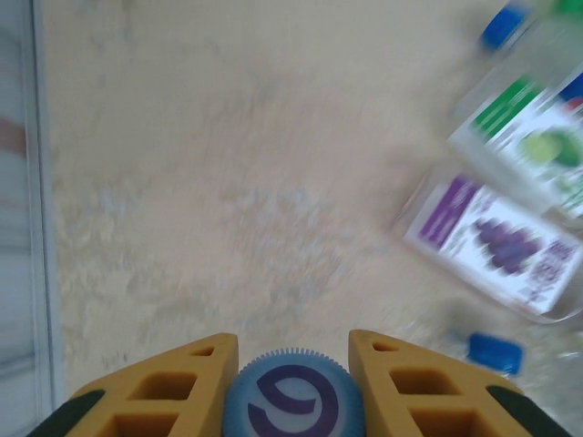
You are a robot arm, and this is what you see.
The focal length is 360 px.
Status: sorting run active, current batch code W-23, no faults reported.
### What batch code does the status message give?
W-23

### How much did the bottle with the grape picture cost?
Can't tell from the photo.

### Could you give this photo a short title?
Gripper Holding a Cap Near Bottles

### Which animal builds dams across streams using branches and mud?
Beavers build dams from branches and mud.

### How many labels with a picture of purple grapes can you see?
There is one label with purple grapes.

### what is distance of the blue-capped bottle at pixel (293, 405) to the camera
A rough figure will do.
3 inches.

